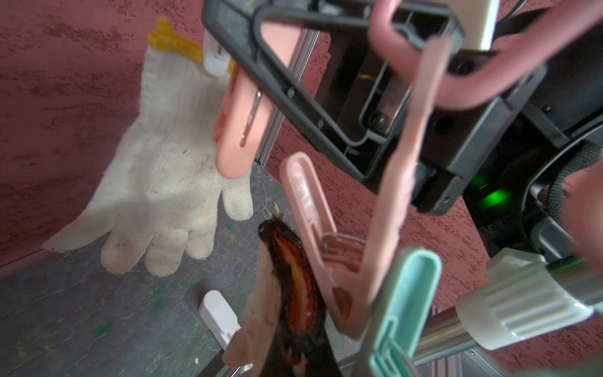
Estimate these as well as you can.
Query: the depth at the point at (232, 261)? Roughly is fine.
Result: 48 cm.
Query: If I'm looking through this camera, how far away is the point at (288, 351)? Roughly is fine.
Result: 6 cm.
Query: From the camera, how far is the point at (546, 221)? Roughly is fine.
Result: 12 cm.
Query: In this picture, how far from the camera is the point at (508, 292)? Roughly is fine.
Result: 12 cm.
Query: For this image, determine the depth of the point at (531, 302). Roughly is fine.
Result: 11 cm.
